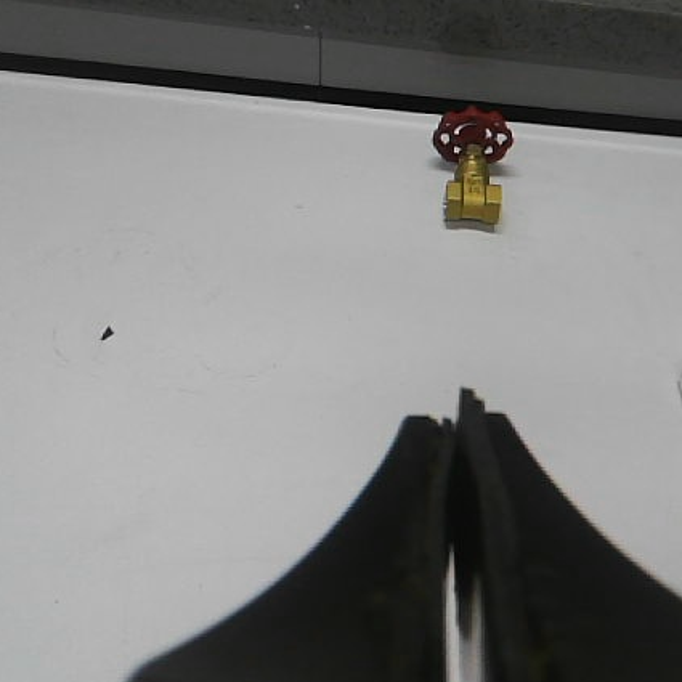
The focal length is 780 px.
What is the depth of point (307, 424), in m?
0.378
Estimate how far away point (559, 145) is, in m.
0.566
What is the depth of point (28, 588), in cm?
31.1
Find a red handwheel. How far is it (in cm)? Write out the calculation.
Pixel: (470, 127)
Opposite edges: (434, 133), (511, 133)
Size in pixels = 511 - 434 = 77 px
Physical size ~ 5.0 cm
Depth = focal length * physical size / size in pixels = 780 * 5.0 / 77 = 50.6 cm
